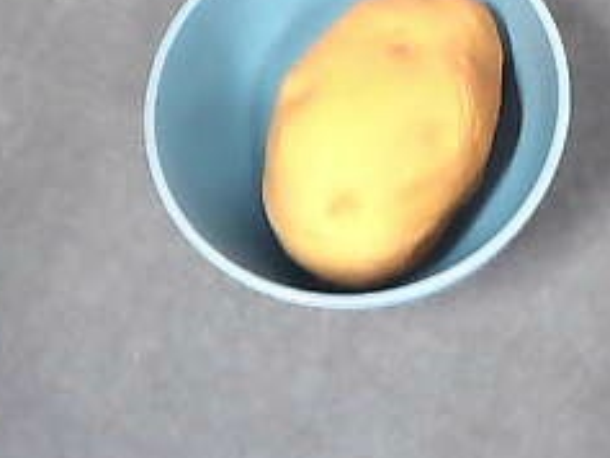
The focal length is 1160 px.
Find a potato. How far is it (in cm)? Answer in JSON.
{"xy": [382, 129], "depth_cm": 31.9}
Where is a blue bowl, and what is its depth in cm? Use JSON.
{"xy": [184, 140], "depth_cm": 34.3}
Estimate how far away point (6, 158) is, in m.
0.40
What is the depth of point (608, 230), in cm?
35.7
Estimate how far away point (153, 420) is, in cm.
35.2
